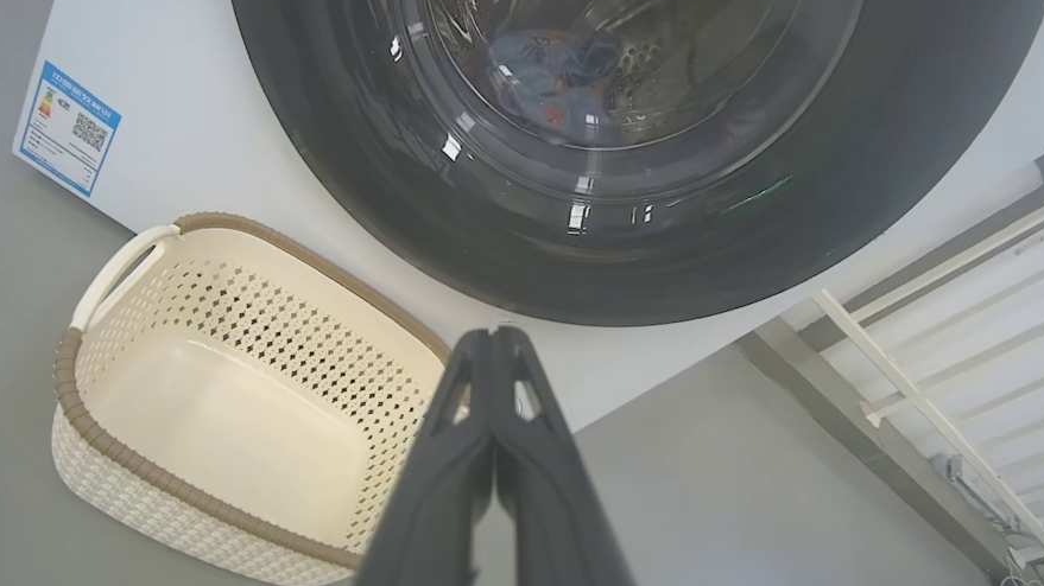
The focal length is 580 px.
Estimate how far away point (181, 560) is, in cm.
41.8
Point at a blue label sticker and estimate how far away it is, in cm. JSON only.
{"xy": [73, 123], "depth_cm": 46.7}
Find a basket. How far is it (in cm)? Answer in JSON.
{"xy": [247, 373], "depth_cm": 54.6}
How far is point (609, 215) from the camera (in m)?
0.44
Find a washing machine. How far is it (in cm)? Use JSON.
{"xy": [722, 5], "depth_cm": 40.1}
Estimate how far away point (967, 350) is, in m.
1.43
